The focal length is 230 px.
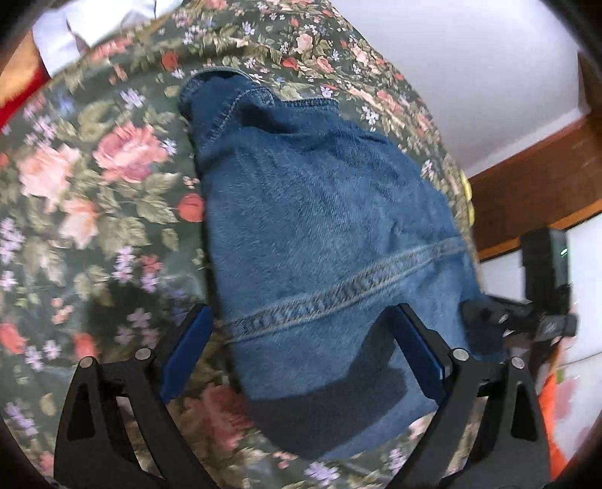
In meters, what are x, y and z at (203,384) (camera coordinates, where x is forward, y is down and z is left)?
(0.135, 0.104, 0.072)

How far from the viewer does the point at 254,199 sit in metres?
0.132

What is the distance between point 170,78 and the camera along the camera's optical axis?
0.163 meters

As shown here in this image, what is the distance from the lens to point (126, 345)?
0.361 feet

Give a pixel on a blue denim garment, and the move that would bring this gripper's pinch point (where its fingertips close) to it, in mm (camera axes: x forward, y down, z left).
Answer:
(323, 233), offset (-8, -39, -12)

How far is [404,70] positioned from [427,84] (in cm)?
20.3

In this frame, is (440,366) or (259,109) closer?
(440,366)

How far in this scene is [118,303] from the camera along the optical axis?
0.377ft

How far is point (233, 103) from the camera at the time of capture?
0.145m

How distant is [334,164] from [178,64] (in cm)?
20.7

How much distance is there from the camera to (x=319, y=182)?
130mm

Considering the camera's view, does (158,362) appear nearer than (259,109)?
Yes

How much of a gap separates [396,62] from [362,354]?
1581mm

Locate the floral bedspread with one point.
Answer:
[94,180]

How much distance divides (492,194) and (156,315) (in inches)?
90.96

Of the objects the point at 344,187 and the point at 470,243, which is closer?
the point at 344,187

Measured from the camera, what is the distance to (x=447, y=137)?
152.8 centimetres

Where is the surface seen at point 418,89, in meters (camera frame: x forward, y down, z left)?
(1.170, -1.050, -0.807)

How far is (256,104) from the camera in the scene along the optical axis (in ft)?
0.468
